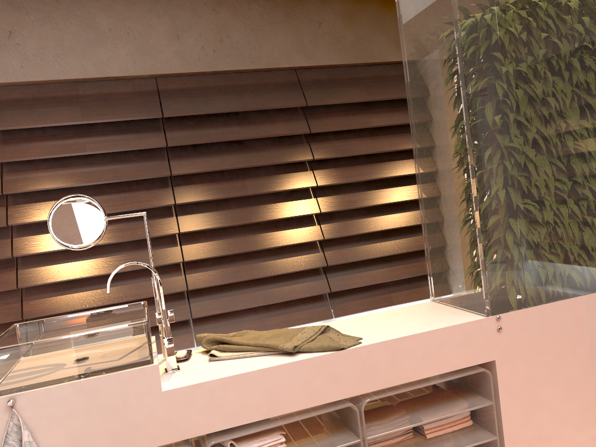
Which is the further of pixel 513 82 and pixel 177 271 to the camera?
pixel 177 271

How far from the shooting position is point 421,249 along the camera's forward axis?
388cm

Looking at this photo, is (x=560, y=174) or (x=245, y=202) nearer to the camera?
(x=560, y=174)

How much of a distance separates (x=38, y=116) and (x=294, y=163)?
1.66m

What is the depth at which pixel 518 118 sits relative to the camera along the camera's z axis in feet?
5.80

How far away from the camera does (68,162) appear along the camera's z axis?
323 centimetres

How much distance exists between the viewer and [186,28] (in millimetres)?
3423

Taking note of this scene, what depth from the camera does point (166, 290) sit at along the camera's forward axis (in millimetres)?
3346

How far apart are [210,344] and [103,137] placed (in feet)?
6.62

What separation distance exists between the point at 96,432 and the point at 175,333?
2.04 metres

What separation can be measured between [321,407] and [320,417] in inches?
9.3

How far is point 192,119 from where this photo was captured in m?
3.46

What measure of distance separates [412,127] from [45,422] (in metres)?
1.58

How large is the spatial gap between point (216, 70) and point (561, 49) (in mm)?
2267

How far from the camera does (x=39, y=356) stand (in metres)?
1.35

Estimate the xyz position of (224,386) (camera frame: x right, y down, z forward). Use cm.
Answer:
(-21, 47, 149)

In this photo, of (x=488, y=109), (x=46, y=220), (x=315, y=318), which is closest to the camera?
(x=488, y=109)

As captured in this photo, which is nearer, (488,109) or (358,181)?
(488,109)

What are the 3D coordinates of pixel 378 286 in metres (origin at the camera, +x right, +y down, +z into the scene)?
(0.60, 0.47, 3.86)

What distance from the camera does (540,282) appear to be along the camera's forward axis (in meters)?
1.80

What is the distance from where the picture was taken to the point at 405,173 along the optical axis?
383cm

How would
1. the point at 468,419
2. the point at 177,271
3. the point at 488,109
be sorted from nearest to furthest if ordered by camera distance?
the point at 488,109 → the point at 468,419 → the point at 177,271

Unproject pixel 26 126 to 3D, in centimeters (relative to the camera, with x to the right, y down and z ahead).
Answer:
(-162, -58, 308)
